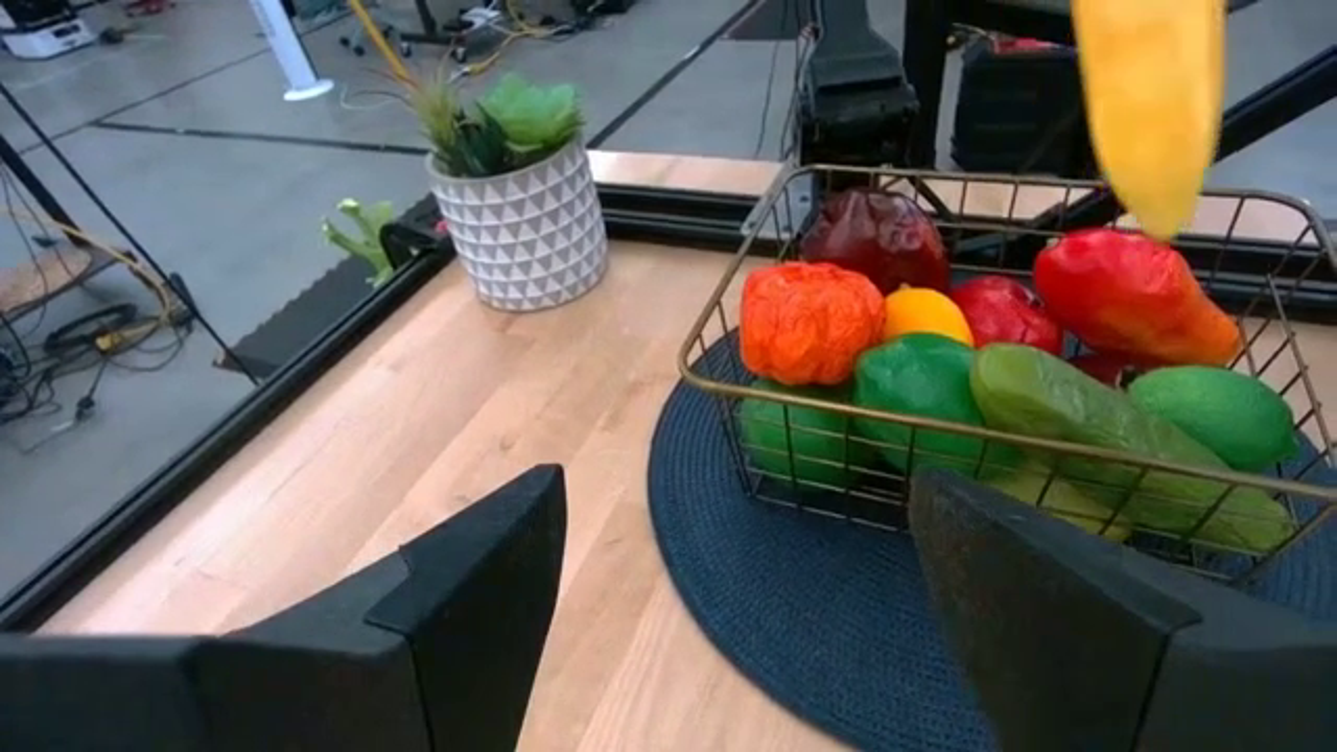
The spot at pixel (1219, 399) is 0.11 metres above the table.
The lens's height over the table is 0.34 metres.
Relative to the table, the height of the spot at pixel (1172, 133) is 0.24 metres.
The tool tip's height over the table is 0.25 metres.
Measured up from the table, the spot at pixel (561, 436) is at 0.00 metres.
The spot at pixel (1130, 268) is 0.11 metres above the table.
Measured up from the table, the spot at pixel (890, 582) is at 0.00 metres.
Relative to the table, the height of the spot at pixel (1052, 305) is 0.08 metres.
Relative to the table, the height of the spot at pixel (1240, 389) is 0.11 metres.
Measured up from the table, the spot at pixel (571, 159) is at 0.11 metres.
